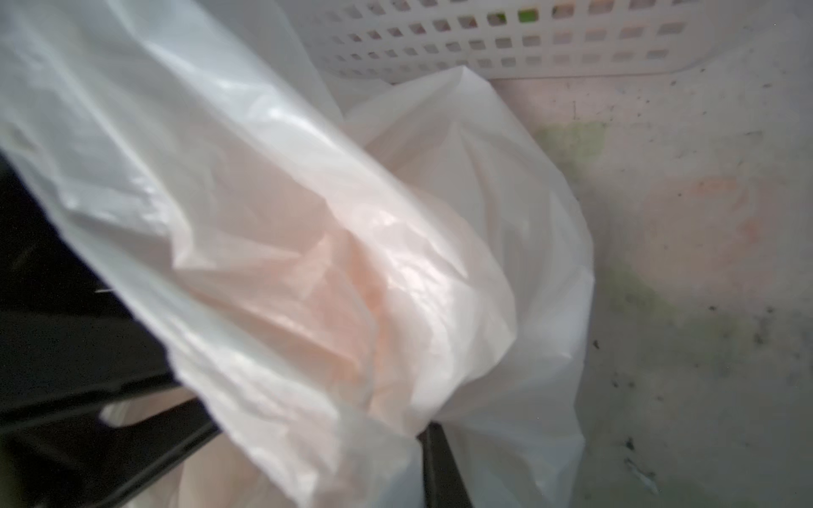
The three-part move needed to put the fingertips on the white bag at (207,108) is 1.4 inches to the left, 3.5 inches up and 0.2 inches back.
